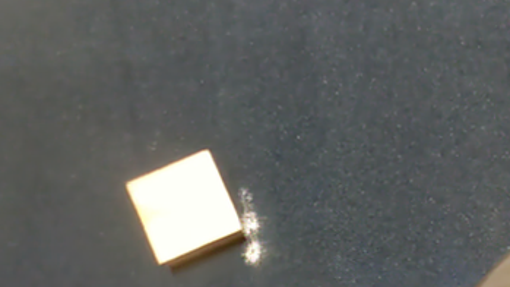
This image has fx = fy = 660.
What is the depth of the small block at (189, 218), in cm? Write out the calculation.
Physical size ~ 3.1 cm
Endpoints: (167, 165), (202, 250)
Size in the image = sqrt((202 - 167)**2 + (250 - 165)**2) = 92 px
Depth = focal length * physical size / size in the image = 660 * 3.1 / 92 = 22.2 cm
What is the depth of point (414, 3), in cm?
25.7
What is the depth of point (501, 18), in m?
0.26
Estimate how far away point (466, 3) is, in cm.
25.8
